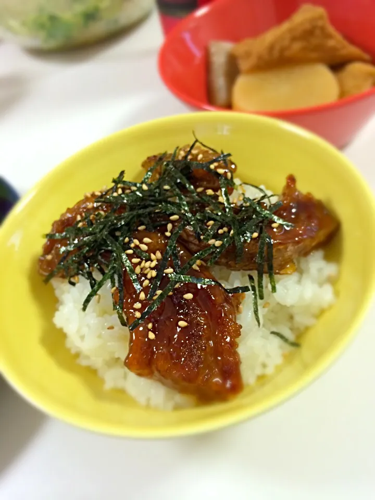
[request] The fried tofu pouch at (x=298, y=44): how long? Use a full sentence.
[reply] The length of the fried tofu pouch at (x=298, y=44) is about 7.4 cm.
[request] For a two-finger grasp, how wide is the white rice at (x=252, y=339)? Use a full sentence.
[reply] The span of the white rice at (x=252, y=339) from edge to edge is 11.1 cm.
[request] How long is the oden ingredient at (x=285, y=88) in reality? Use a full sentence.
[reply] Along its longest axis, the oden ingredient at (x=285, y=88) measures 5.7 cm.
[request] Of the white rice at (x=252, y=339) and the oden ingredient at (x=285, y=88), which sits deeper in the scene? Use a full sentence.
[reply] Between the white rice at (x=252, y=339) and the oden ingredient at (x=285, y=88), the object deeper in the scene is the oden ingredient.
